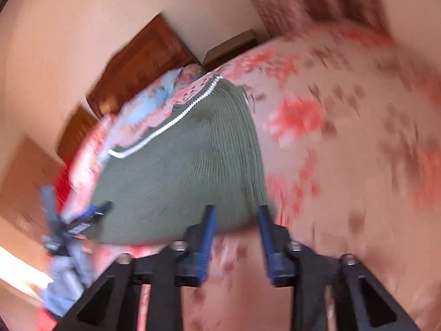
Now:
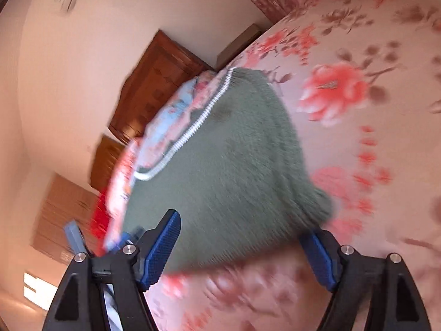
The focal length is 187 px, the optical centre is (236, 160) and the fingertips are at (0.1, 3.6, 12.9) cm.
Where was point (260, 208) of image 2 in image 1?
[227, 202]
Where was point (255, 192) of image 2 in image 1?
[223, 189]
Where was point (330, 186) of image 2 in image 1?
[275, 191]
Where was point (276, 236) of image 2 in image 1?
[236, 223]
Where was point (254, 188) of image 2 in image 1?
[223, 186]
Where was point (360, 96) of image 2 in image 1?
[314, 127]
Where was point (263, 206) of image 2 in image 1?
[230, 201]
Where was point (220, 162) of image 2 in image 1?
[194, 157]
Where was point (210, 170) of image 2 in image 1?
[183, 162]
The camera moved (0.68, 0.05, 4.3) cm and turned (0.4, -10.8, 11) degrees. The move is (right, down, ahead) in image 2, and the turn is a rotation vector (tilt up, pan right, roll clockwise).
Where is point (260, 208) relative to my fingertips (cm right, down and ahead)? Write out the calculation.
Same point in image 1: (227, 202)
Lens distortion: too large to triangulate
Depth by eye ≈ 13.8 cm
Right of the camera ≈ 1.8 cm
Down from the camera ≈ 3.7 cm
From the fingertips = (right, down, depth) − fingertips = (1.8, 3.7, 13.8) − (0.1, 3.6, 12.9) = (1.7, 0.1, 0.9) cm
Between the fingers? maybe
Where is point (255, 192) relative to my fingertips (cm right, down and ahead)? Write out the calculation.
Same point in image 1: (223, 189)
Lens distortion: small
Corrected for the turn = (223, 189) rotated by (-0.4, 10.8, -11) degrees = (264, 189)
Shift in x = 264 − 255 = 9 px, too small to triangulate
Depth by eye ≈ 14.7 cm
Right of the camera = (x − centre x) × depth ÷ focal length = (255 − 236) × 14.7 ÷ 187 = 1.5 cm
Down from the camera = (y − centre y) × depth ÷ focal length = (192 − 160) × 14.7 ÷ 187 = 2.5 cm
From the fingertips = (right, down, depth) − fingertips = (1.5, 2.5, 14.7) − (0.1, 3.6, 12.9) = (1.4, -1.1, 1.8) cm
Between the fingers? no
